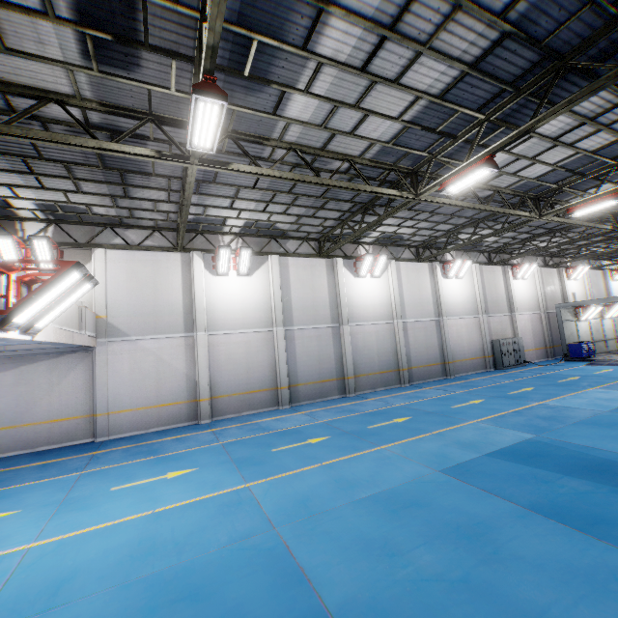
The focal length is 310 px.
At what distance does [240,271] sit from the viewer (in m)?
15.5

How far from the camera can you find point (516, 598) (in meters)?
3.72

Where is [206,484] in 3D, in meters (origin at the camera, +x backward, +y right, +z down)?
(-7.62, -2.54, 4.32)

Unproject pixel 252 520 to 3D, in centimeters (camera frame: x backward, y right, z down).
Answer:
(-584, -107, 401)

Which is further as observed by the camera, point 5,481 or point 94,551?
point 5,481

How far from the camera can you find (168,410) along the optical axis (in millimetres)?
13641

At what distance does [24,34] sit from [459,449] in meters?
13.0

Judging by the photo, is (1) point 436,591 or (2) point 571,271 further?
(2) point 571,271

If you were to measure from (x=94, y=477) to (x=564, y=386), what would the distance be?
19682 millimetres

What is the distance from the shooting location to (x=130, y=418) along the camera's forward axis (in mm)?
13016

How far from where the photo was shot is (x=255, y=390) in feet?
50.4

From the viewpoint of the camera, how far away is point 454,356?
21453 millimetres

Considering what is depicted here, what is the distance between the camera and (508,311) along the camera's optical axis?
24.6 meters

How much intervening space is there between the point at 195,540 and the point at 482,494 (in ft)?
17.8

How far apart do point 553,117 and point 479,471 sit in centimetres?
844

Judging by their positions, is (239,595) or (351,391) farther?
(351,391)

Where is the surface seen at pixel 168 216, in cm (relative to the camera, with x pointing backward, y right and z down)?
(-1331, -605, -397)

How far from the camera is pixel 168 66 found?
6.41m

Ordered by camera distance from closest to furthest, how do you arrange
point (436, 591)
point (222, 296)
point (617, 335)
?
point (436, 591), point (222, 296), point (617, 335)

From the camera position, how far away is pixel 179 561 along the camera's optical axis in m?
4.89

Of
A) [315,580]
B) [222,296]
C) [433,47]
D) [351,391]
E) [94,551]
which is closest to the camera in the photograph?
[315,580]

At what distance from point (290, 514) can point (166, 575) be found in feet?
7.30

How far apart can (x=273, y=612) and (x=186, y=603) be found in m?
1.20
